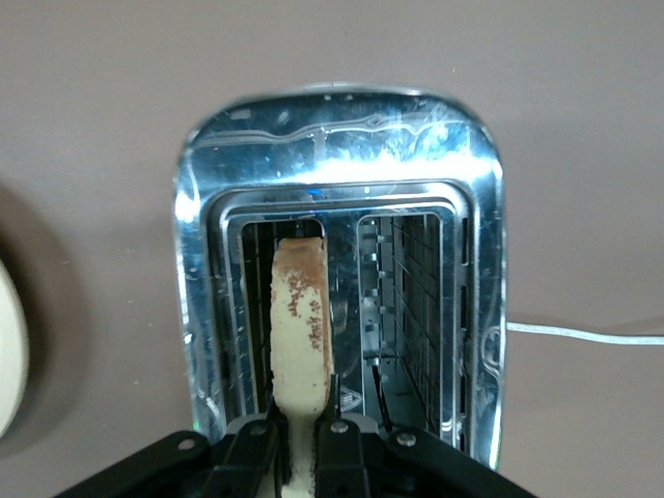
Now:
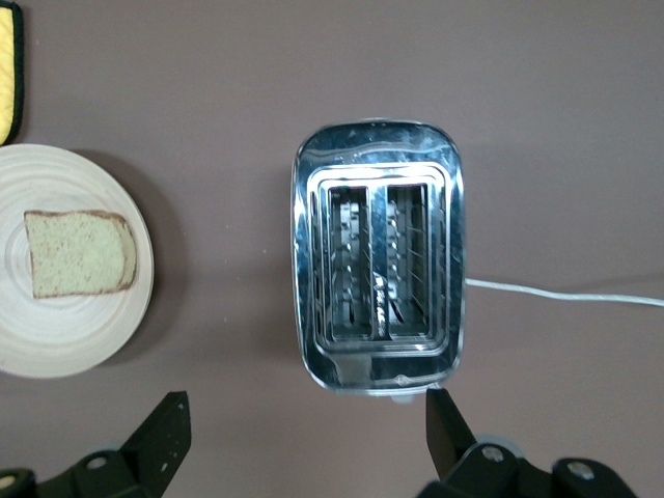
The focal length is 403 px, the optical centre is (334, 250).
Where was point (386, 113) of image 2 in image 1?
[362, 74]
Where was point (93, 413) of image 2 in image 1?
out of view
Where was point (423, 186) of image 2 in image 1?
[430, 219]
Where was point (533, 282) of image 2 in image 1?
[575, 322]
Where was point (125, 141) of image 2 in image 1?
out of view
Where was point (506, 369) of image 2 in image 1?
[533, 438]
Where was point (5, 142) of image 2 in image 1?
out of view
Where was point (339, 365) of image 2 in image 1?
out of view
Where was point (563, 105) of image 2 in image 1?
[633, 58]
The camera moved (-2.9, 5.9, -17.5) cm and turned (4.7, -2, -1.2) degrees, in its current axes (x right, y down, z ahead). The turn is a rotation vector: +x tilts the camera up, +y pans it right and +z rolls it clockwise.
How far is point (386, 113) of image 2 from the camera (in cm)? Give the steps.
Match in image 1: (362, 74)
Lens distortion: small
With the camera's turn undone = (362, 74) rotated by (-4.7, 2, 1.2) degrees = (378, 112)
Parallax in x = 378 - 386 = -8 px, too small to triangulate
Estimated depth ~ 52.0 cm
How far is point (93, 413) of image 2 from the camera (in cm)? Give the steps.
Match in image 1: out of view, so can't triangulate
Estimated depth ~ 57.3 cm
